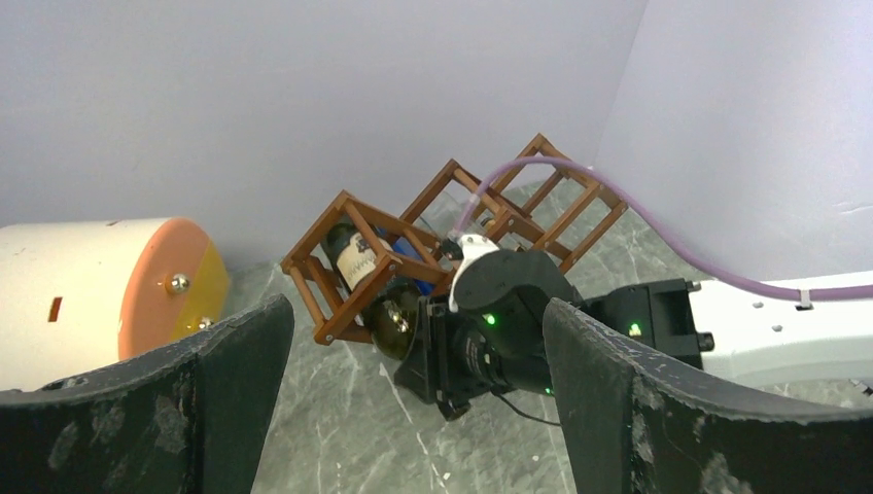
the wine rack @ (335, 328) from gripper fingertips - 34 cm.
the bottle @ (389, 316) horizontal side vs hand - Left.
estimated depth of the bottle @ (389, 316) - 48 cm.
